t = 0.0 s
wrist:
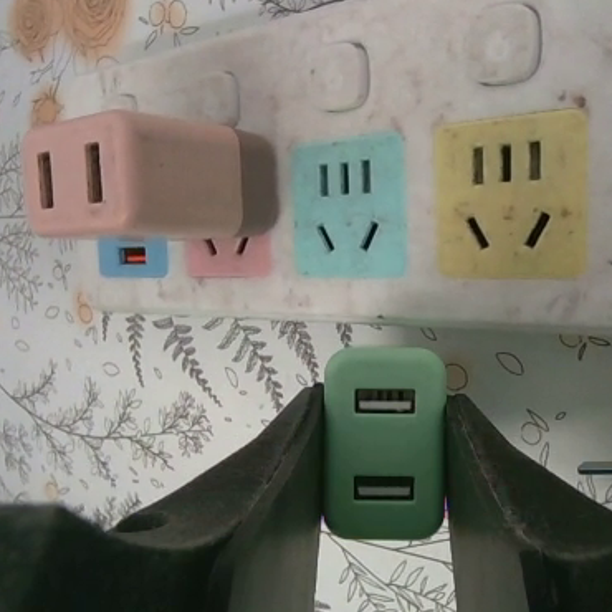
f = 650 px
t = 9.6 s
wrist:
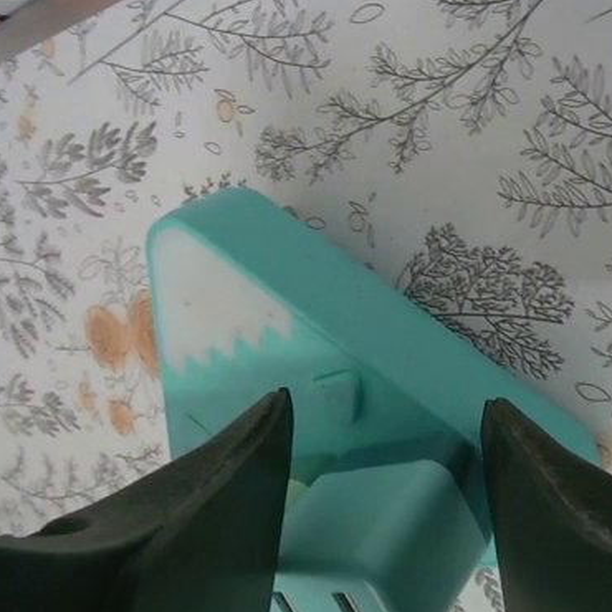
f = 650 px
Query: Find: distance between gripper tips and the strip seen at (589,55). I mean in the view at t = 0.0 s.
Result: 3in.
